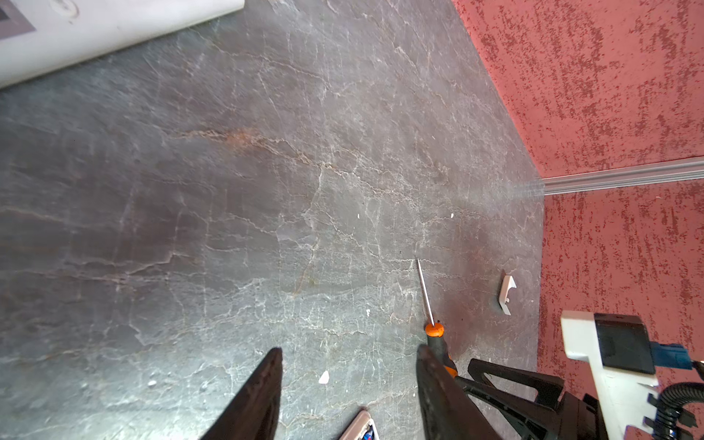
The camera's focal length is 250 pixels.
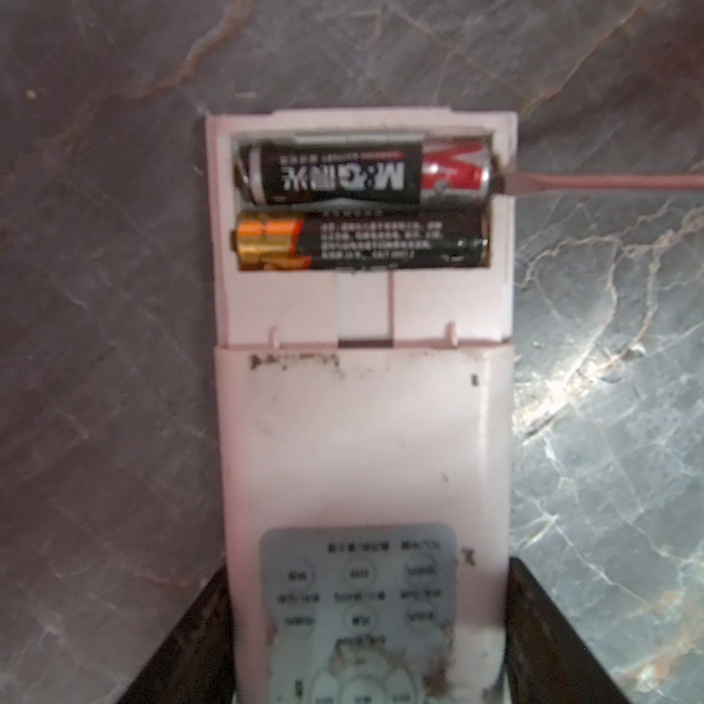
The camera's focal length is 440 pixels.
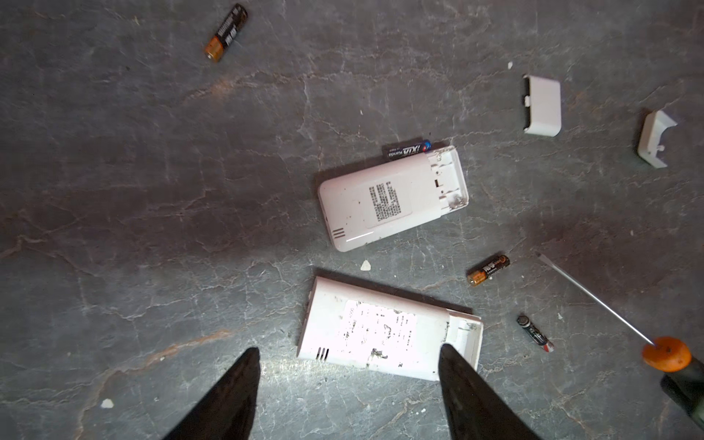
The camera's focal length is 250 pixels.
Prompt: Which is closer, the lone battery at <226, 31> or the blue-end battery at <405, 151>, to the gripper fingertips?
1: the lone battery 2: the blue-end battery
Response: 2: the blue-end battery

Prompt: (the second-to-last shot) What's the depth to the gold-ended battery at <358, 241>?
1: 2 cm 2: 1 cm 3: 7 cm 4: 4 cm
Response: 3: 7 cm

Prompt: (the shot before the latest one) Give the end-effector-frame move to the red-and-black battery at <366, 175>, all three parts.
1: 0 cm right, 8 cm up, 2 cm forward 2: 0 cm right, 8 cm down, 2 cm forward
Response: 1: 0 cm right, 8 cm up, 2 cm forward

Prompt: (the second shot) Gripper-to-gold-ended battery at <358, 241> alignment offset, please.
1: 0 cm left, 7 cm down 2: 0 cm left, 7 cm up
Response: 2: 0 cm left, 7 cm up

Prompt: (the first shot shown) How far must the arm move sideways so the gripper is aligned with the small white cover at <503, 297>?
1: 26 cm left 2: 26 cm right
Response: 2: 26 cm right

